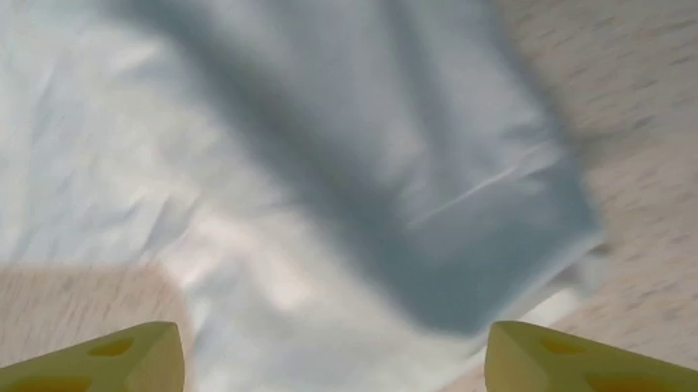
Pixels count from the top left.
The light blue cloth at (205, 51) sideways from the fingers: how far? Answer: 5.8 cm left
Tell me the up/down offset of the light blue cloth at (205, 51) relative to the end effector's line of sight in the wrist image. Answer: 0.5 cm up
